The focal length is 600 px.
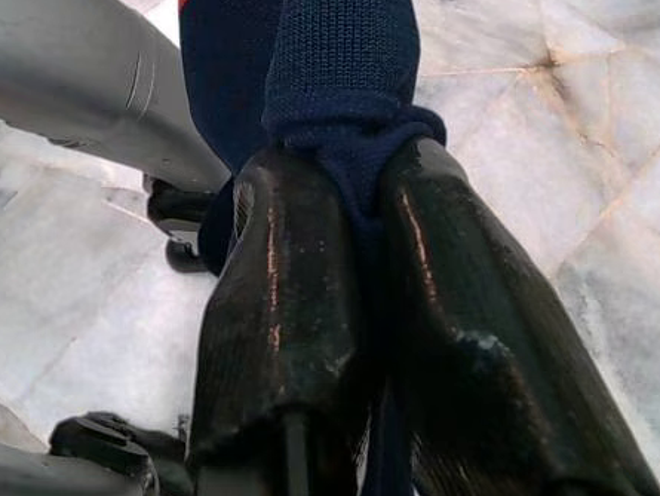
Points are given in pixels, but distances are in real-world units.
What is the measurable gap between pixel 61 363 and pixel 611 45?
975mm

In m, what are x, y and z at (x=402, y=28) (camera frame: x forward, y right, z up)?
(0.090, 0.011, 0.034)

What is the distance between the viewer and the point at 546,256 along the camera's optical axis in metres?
0.878

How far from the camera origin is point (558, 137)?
0.931 meters

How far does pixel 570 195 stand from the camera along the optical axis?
0.904 meters

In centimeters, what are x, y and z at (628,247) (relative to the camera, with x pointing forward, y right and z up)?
(88.5, 42.6, 0.3)

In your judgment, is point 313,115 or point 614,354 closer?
point 313,115

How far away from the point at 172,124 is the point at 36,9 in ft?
0.365

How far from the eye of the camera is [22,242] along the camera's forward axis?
0.850 metres

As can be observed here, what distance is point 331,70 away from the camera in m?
0.083

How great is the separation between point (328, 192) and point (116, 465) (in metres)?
0.435

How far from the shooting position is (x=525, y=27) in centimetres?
98.6

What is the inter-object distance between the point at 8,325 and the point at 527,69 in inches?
34.62

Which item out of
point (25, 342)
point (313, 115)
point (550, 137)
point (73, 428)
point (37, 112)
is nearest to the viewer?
point (313, 115)

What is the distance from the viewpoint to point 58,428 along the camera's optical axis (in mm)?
461

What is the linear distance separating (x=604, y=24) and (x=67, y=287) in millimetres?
944

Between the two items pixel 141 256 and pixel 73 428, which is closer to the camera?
pixel 73 428

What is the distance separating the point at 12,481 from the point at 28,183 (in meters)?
0.678

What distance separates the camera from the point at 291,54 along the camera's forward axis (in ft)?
0.282

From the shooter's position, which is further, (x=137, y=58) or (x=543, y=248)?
(x=543, y=248)

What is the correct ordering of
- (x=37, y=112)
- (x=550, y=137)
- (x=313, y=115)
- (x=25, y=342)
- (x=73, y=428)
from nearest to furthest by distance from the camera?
(x=313, y=115), (x=37, y=112), (x=73, y=428), (x=25, y=342), (x=550, y=137)

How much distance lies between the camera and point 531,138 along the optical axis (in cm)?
92.9

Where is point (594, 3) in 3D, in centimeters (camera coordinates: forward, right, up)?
(100.0, 44.4, 41.2)
